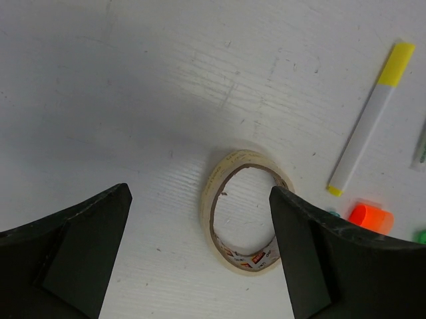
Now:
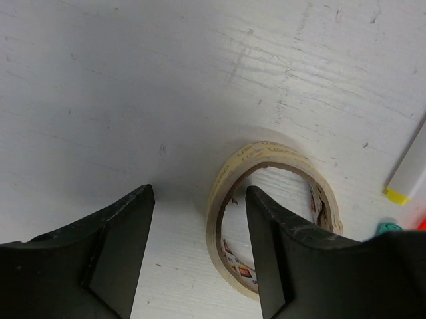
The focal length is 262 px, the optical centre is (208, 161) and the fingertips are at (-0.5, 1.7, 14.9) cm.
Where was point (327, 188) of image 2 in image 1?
[290, 184]
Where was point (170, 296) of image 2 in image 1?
[166, 278]
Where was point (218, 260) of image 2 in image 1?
[211, 243]
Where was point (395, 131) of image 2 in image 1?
[332, 144]
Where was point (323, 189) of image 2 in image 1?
[286, 184]
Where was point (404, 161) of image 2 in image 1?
[339, 166]
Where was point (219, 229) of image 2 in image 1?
[213, 215]
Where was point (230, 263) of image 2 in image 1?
[220, 246]
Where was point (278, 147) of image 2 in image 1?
[255, 153]
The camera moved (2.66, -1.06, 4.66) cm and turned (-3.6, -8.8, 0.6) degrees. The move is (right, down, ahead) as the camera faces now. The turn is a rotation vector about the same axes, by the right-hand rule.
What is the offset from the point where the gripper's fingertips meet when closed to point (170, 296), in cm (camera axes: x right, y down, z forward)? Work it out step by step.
Match in image 1: (166, 278)
Lens distortion: small
Without the rotation = (166, 278) rotated by (3.6, 8.8, -0.6) degrees = (208, 258)
Shift in x = 208 - 170 = 38 px
Pixels from centre = 208 - 208 = 0 px
Depth = (focal length * move right - pixels from centre * move ahead) / shift = (262 * 2.66 - 0 * 4.66) / 38 = (696.92 - 0) / 38 = 696.92 / 38 = 18.3 cm
Right of the camera = (x - centre x) * depth / focal length = (170 - 208) * 18.3 / 262 = -2.7 cm
Down from the camera = (y - centre y) * depth / focal length = (296 - 161) * 18.3 / 262 = 9.4 cm
From the fingertips = (right, down, depth) - fingertips = (-2.7, 9.4, 18.3) - (-0.5, 1.7, 14.9) = (-2.2, 7.7, 3.4) cm
Between the fingers? no
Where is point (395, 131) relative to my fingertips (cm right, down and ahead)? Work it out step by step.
Match in image 1: (332, 144)
Lens distortion: small
Without the rotation = (332, 144) rotated by (3.6, 8.8, -0.6) degrees = (386, 123)
Shift in x = 386 - 395 = -9 px, too small to triangulate
Depth by eye ~ 14.3 cm
Right of the camera ~ 10.4 cm
Down from the camera ~ -1.7 cm
From the fingertips = (right, down, depth) - fingertips = (10.4, -1.7, 14.3) - (-0.5, 1.7, 14.9) = (10.9, -3.4, -0.6) cm
Between the fingers? no
